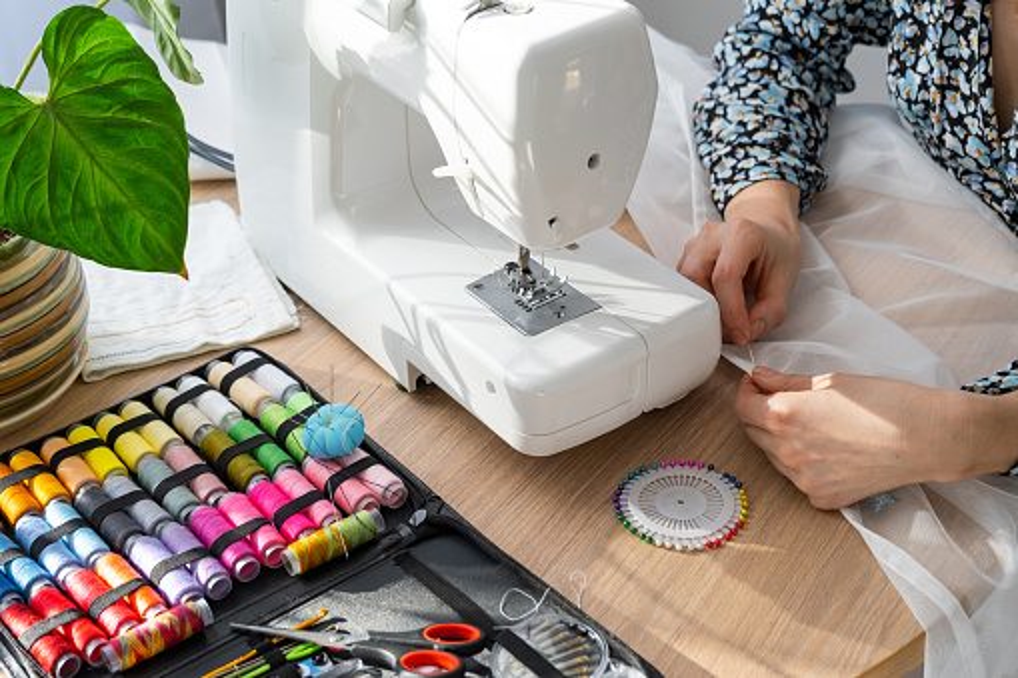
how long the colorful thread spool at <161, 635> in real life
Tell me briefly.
Around 6.1 centimetres, longest side.
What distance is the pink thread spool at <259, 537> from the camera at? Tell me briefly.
It's about 106.0 centimetres away.
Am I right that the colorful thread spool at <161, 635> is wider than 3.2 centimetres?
No
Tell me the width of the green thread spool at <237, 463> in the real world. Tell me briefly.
1.7 centimetres, roughly.
